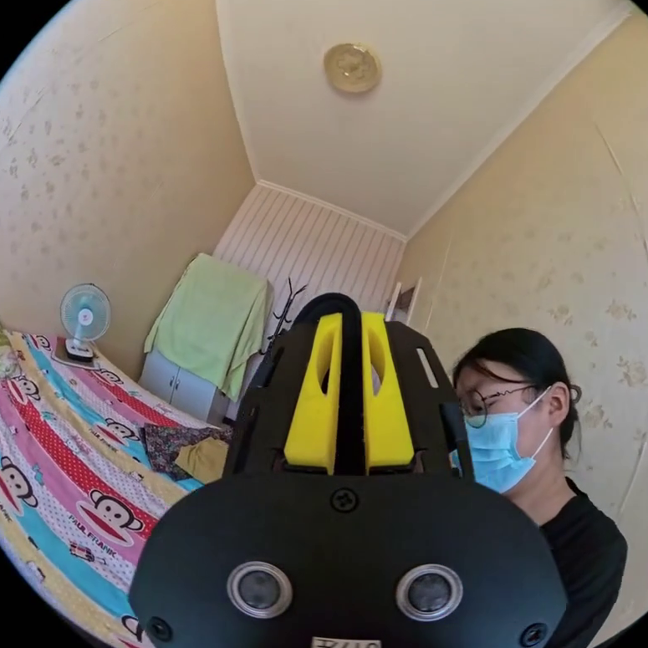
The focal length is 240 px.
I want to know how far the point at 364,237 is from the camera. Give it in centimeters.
286.6 centimeters.

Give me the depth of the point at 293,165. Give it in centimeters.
242.5 centimeters.

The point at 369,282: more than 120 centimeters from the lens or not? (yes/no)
Yes.

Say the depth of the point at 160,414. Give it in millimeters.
1213 millimeters.

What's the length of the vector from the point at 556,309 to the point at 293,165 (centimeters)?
285.7 centimeters.

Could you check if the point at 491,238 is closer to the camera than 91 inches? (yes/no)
Yes.

